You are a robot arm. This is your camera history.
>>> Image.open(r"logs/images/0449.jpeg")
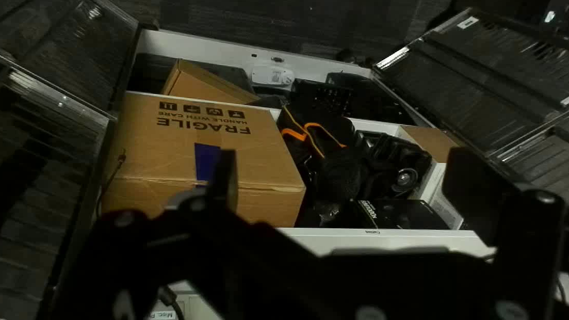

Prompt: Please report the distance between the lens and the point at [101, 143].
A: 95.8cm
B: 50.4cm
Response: B

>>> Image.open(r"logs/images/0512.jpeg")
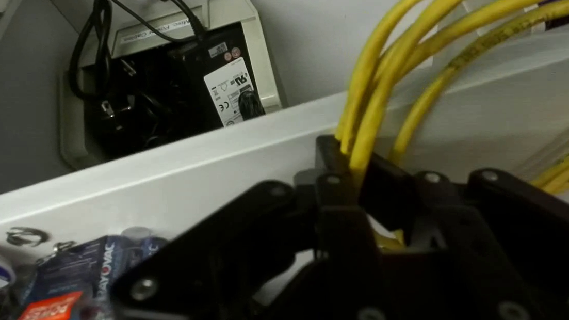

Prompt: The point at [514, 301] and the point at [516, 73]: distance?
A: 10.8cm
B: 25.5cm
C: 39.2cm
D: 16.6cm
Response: A

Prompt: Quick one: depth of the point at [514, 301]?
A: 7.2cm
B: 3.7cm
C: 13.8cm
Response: A

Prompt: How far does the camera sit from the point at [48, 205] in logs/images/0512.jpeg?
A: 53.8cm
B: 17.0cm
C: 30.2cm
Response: B

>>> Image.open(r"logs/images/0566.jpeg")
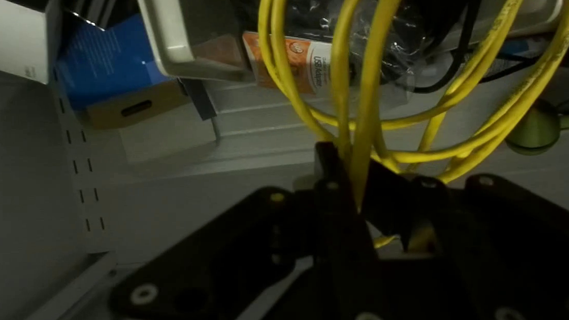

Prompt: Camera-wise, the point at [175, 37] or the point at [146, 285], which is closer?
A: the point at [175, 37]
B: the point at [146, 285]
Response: B

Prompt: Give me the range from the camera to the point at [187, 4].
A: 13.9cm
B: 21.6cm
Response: B

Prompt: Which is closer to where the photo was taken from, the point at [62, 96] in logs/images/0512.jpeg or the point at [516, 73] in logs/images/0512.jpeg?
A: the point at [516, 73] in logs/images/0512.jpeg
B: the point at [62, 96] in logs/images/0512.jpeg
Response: A

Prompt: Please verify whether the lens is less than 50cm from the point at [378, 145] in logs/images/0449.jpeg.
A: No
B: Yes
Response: A

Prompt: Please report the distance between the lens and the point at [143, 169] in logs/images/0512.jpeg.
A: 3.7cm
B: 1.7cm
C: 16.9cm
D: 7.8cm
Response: C

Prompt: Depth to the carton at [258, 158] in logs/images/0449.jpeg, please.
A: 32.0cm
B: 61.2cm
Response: B

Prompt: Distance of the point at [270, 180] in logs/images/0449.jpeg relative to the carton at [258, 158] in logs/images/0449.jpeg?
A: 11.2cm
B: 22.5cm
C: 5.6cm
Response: C

